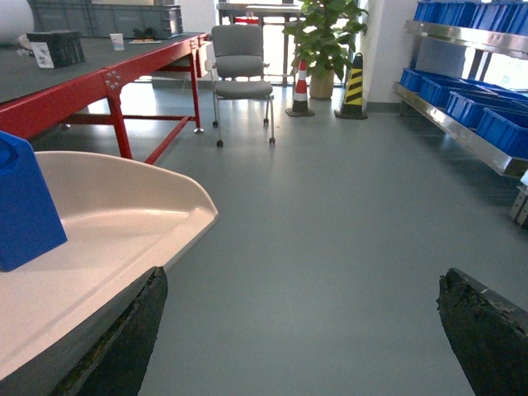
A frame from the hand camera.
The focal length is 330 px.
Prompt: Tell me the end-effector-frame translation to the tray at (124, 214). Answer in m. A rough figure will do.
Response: left: 0.14 m, down: 0.08 m, forward: 0.17 m

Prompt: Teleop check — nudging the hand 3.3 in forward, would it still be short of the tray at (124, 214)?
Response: yes

